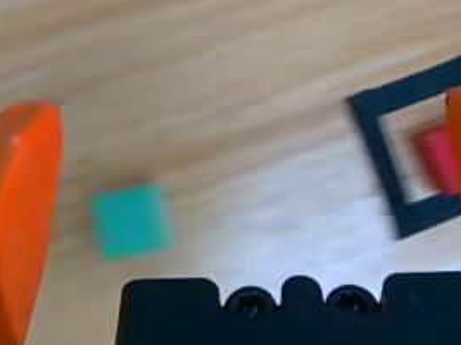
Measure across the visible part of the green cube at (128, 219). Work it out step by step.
Real size ≈ 4.2 cm
Edge pixels: (123, 189), (136, 256)
Apparent size = sqrt((136 - 123)^2 + (256 - 189)^2) = 68 px
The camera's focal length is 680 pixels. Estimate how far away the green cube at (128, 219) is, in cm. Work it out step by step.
Depth = focal length * real size / apparent size = 680 * 4.2 / 68 = 42.0 cm
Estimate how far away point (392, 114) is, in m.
0.471
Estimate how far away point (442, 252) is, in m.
0.460
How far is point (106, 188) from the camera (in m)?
0.462
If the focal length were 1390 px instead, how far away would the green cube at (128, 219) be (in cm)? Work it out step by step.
Depth = focal length * real size / apparent size = 1390 * 4.2 / 68 = 85.9 cm
